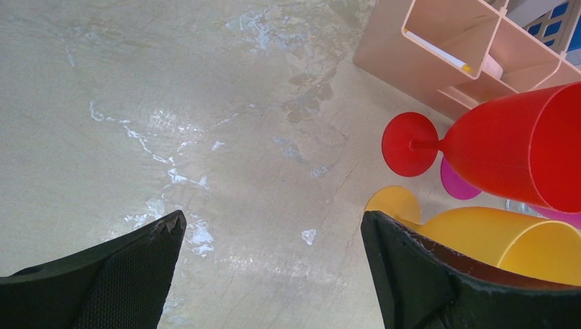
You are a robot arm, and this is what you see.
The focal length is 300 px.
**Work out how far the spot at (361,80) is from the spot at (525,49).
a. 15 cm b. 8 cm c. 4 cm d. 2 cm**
a.

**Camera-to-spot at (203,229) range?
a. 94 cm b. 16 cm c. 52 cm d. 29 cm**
d.

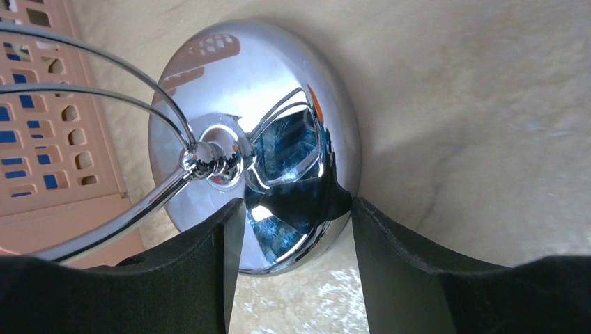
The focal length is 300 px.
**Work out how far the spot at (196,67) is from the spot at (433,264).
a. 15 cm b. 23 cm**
a.

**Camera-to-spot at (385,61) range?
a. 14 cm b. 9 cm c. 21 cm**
a.

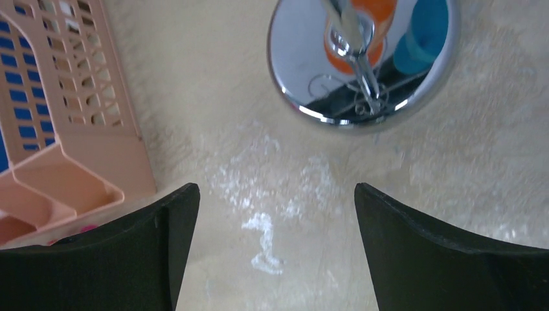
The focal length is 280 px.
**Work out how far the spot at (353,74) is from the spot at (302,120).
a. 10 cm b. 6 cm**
b.

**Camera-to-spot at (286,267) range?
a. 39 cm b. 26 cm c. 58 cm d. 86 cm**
b.

